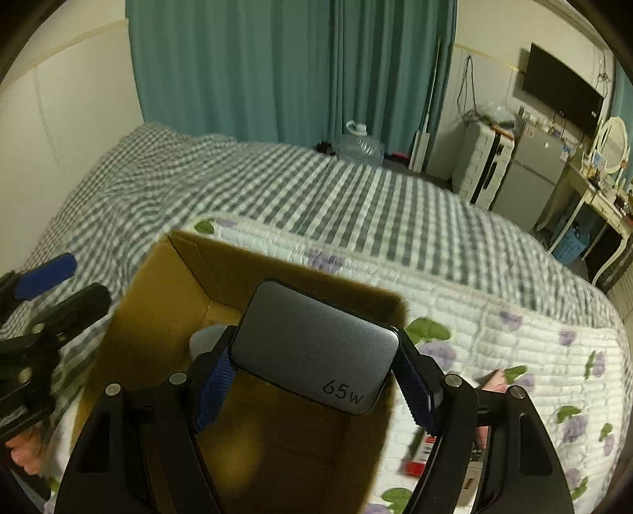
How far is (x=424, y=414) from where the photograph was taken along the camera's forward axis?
0.214 feet

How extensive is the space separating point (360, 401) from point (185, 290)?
0.18m

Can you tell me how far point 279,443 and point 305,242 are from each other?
21.4cm

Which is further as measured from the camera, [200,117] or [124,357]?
[200,117]

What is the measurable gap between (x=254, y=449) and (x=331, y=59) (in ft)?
7.27

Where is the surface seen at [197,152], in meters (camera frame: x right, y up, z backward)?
(-0.257, 0.244, -0.442)

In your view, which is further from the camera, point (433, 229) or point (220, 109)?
point (220, 109)

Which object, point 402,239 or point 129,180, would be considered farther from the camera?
point 129,180

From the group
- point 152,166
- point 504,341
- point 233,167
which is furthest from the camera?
point 152,166

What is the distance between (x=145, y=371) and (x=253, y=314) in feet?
0.48

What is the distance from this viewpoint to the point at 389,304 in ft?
0.50

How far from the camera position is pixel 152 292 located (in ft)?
0.52

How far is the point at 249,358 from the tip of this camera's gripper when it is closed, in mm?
48

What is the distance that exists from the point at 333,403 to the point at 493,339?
217 millimetres

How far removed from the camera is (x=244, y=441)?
0.562ft

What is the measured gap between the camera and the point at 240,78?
0.88 meters

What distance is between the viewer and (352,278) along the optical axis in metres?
0.25

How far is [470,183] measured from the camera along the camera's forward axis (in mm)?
1322

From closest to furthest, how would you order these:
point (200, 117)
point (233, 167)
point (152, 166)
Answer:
point (233, 167), point (152, 166), point (200, 117)

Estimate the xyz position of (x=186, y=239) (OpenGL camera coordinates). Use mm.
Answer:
(-99, 20, -168)

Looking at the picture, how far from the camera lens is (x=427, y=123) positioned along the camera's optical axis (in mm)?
1569

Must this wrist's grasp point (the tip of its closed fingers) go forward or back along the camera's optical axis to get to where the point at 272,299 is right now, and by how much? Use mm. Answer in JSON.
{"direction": "back", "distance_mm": 32}

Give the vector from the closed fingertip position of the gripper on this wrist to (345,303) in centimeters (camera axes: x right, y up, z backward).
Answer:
(1.9, 1.0, -3.4)

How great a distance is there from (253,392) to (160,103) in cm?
99.0

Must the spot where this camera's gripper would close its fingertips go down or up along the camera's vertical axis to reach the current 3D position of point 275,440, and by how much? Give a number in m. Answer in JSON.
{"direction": "down", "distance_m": 0.119}

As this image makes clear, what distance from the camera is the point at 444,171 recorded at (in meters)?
1.74

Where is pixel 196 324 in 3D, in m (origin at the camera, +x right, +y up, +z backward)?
(-0.124, -0.061, -0.226)
